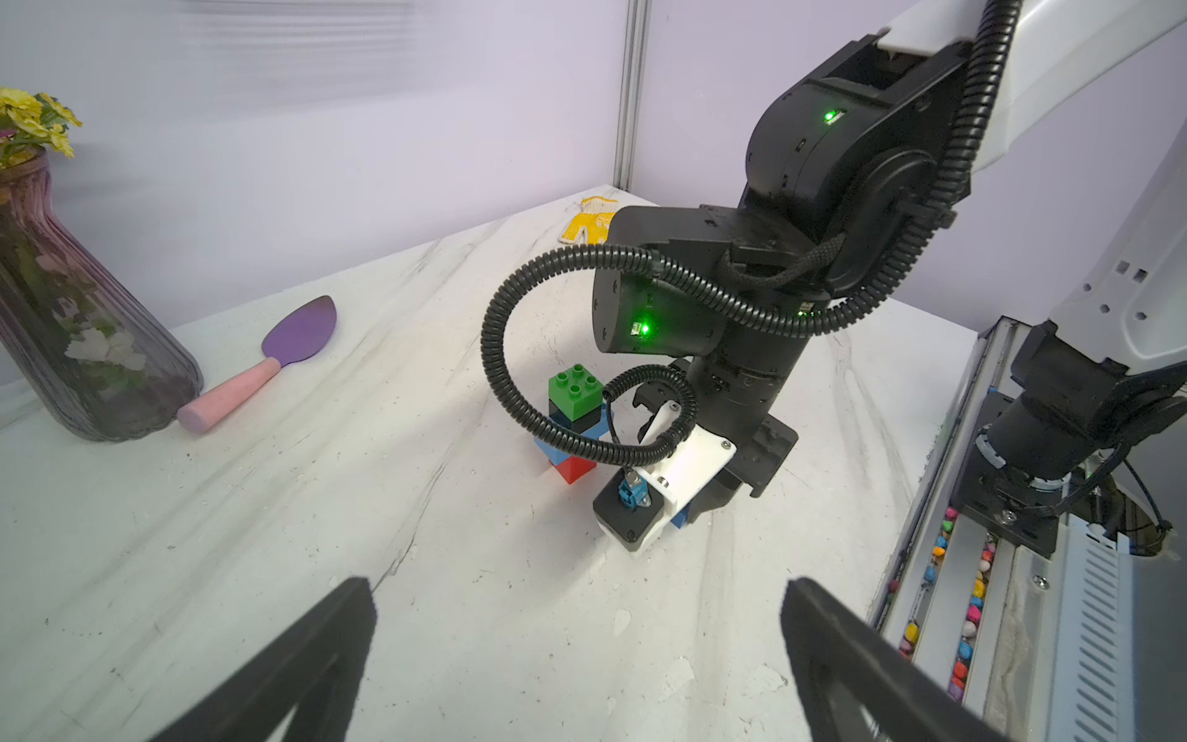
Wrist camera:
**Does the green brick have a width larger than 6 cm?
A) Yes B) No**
B

